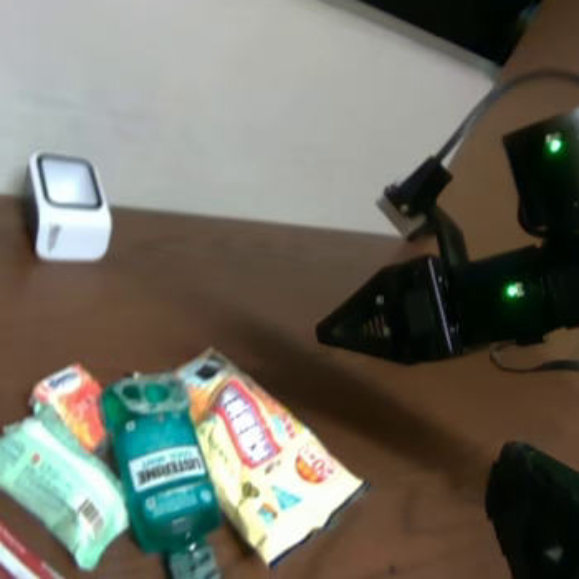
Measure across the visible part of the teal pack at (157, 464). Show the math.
True size ≈ 6.4 cm
Opposite edges: (119, 474), (201, 453)
Size in pixels = sqrt((201 - 119)^2 + (474 - 453)^2) = 85 px
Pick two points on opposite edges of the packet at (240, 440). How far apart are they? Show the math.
True size ≈ 18.0 cm
Opposite edges: (177, 372), (320, 528)
Size in pixels = sqrt((320 - 177)^2 + (528 - 372)^2) = 212 px
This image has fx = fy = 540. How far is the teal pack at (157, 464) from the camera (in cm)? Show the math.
Distance = focal length * true size / size in pixels = 540 * 6.4 / 85 = 40.7 cm
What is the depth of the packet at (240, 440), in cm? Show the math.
Distance = focal length * true size / size in pixels = 540 * 18.0 / 212 = 45.8 cm
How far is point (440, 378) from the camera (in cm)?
75.2
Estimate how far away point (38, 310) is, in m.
0.563
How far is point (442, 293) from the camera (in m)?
0.338
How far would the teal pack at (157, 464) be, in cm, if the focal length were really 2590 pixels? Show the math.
Distance = focal length * true size / size in pixels = 2590 * 6.4 / 85 = 195.0 cm
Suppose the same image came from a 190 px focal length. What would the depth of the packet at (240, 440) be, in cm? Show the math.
Distance = focal length * true size / size in pixels = 190 * 18.0 / 212 = 16.1 cm
